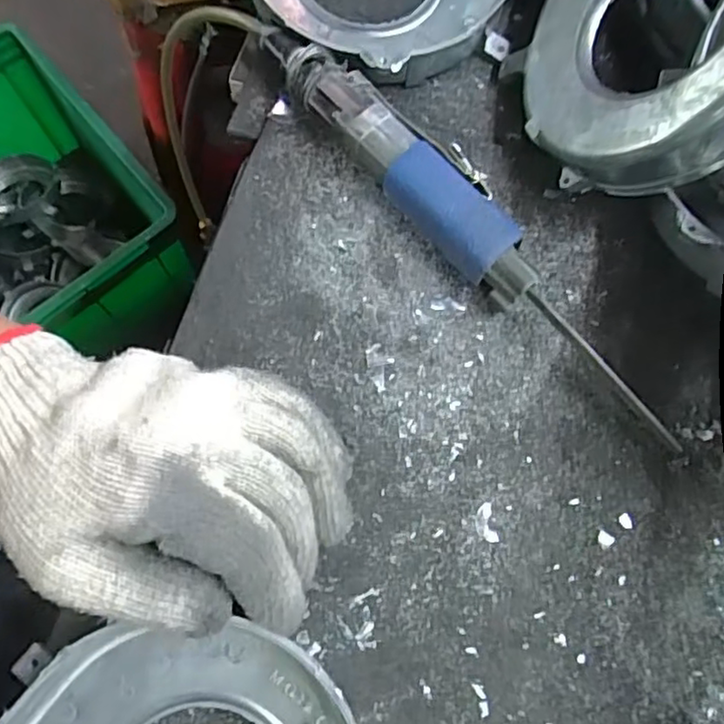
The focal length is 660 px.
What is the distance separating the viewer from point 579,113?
321 mm

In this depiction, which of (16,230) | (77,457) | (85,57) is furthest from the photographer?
(85,57)

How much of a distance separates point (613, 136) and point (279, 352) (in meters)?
0.19

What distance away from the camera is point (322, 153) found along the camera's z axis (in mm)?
358

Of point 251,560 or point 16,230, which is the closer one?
point 251,560

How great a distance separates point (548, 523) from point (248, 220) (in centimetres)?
21.5

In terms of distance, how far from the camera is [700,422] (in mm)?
324

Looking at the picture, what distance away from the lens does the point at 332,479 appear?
28.8 cm

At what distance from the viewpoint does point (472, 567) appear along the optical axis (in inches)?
12.06

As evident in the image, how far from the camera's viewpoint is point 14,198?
1081 mm

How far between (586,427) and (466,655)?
121 millimetres

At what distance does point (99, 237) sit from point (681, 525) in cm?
98.9

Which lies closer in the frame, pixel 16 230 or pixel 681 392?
pixel 681 392

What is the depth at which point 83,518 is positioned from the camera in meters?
0.24

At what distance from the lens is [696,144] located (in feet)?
0.92

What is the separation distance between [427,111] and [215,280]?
0.16 meters

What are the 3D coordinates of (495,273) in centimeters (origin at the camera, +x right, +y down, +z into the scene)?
(6.4, -4.2, 31.5)

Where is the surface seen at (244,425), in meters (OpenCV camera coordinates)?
(-0.049, 0.027, 0.275)

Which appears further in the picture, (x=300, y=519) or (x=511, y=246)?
(x=511, y=246)

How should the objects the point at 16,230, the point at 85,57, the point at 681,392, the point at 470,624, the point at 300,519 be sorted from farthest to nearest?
the point at 85,57 → the point at 16,230 → the point at 681,392 → the point at 470,624 → the point at 300,519

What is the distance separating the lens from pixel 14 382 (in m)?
0.27

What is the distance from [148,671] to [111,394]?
0.12 meters

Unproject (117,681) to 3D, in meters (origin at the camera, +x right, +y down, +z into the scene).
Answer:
(-0.106, 0.139, 0.286)
